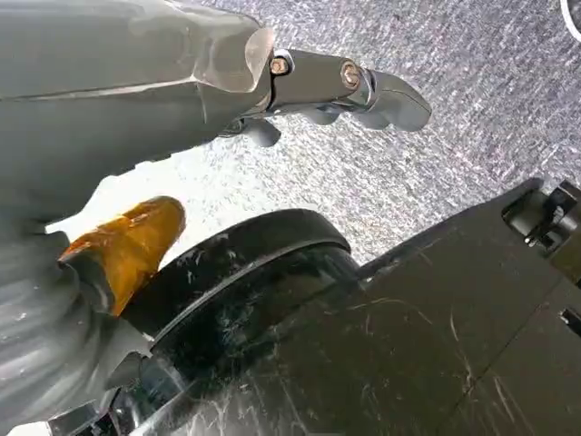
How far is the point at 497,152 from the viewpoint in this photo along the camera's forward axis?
0.502 m

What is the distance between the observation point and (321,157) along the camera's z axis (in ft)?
2.222

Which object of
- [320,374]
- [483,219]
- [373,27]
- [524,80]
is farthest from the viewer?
[373,27]

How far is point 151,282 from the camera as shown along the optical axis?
0.381 feet

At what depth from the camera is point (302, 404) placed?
0.090m

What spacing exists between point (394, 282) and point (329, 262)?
0.024m

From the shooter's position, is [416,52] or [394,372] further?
[416,52]

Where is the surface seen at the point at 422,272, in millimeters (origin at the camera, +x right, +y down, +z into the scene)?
(42, 17, 119)

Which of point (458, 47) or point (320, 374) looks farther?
point (458, 47)

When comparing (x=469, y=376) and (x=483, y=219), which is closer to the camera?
(x=469, y=376)

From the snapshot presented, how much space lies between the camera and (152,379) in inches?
4.32

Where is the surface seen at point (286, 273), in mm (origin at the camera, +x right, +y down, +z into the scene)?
(-1, 17, 117)

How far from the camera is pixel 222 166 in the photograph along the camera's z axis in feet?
2.726

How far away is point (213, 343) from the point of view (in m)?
0.106

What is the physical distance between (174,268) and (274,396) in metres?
0.046

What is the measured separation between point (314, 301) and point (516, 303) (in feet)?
0.223

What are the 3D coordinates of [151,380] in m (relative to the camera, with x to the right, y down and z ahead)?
(-0.038, 0.044, 0.110)

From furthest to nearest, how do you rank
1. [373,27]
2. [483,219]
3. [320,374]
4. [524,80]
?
[373,27], [524,80], [483,219], [320,374]

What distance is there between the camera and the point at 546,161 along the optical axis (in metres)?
0.466

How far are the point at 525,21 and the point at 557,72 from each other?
8.2 cm

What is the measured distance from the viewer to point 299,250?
0.411 ft

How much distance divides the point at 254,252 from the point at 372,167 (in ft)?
1.733

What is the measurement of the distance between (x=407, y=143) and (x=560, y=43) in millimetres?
231
